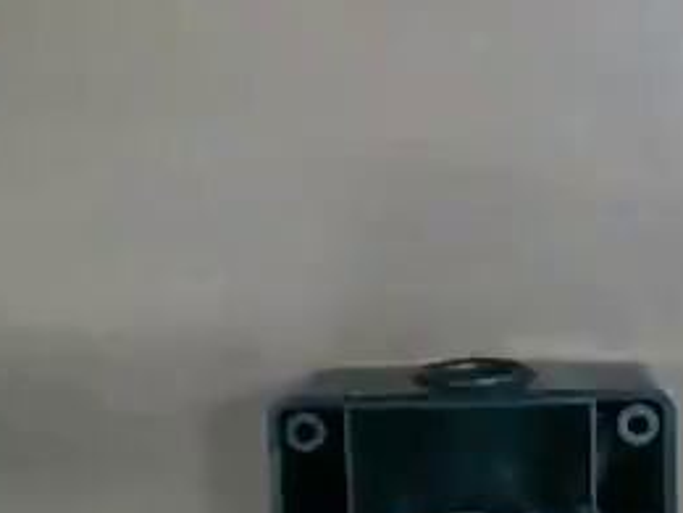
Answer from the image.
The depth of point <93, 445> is 22 cm.
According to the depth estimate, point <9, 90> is 22 cm from the camera.
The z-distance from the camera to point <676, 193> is 19 cm.
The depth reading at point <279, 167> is 21 cm.
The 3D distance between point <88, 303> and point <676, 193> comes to 12 cm.
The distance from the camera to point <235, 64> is 21 cm.
